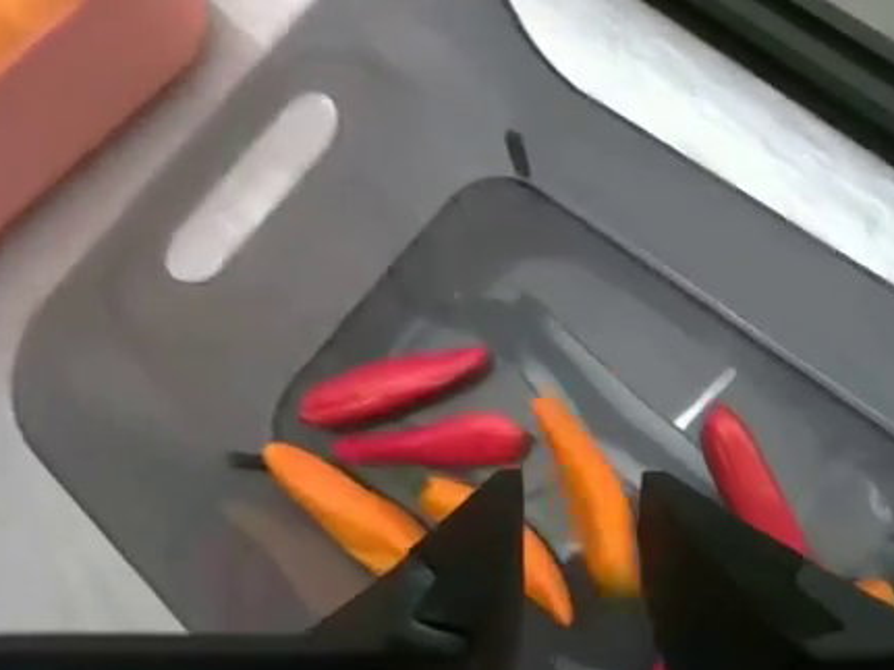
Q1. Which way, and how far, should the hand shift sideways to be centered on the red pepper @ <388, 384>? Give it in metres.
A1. 0.050 m to the left

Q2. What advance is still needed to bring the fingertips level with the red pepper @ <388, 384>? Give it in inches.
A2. 3.5 in

